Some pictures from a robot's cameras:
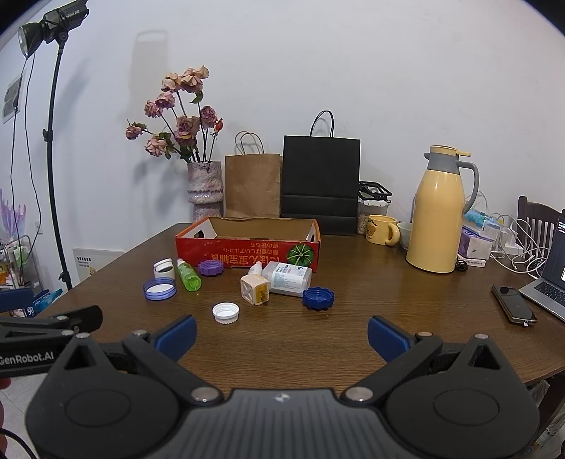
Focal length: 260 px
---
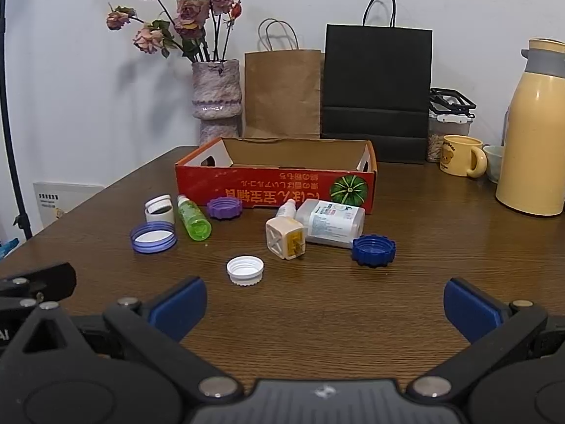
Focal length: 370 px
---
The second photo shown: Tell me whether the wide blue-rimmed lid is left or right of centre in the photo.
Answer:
left
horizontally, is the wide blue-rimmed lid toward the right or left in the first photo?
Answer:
left
